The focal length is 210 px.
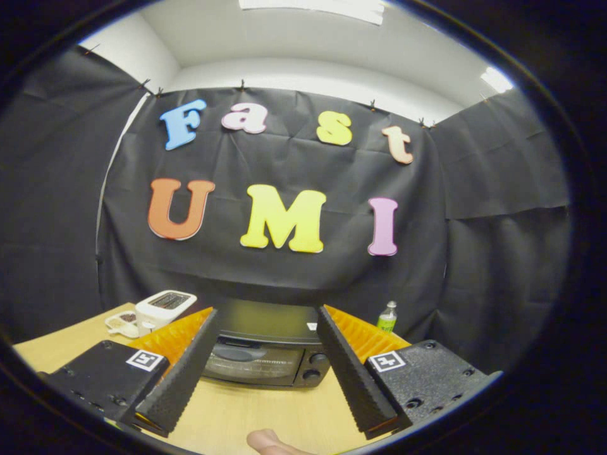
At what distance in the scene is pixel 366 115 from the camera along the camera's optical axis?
111.1 cm

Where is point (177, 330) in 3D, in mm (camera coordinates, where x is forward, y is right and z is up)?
(94, -74, -72)

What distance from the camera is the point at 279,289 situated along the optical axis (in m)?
0.789

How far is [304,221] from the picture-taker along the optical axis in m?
0.877

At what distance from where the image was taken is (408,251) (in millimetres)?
933

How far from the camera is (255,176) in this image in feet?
2.907

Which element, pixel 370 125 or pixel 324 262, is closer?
pixel 324 262

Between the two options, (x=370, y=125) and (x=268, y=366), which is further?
(x=370, y=125)

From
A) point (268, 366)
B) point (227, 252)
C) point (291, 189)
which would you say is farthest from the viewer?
point (291, 189)

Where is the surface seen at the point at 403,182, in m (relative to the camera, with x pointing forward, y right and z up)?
(0.997, 0.540, 0.277)

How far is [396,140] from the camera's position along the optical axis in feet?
3.526

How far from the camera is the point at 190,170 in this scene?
82.8 cm

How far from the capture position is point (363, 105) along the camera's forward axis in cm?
112.7

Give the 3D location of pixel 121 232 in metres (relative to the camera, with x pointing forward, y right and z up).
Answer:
(0.670, -0.818, -0.014)

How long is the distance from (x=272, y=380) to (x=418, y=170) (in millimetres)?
1269

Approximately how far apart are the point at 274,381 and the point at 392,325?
1.372 feet

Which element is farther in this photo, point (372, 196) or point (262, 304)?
point (372, 196)

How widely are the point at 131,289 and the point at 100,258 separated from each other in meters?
0.260

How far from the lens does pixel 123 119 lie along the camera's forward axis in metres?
0.701

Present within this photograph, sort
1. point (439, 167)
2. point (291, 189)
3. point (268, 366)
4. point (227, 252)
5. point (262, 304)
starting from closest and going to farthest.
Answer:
point (268, 366)
point (262, 304)
point (227, 252)
point (291, 189)
point (439, 167)

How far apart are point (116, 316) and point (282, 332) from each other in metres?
0.604

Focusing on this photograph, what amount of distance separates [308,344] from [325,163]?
880 mm

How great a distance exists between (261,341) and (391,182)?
1.000 m
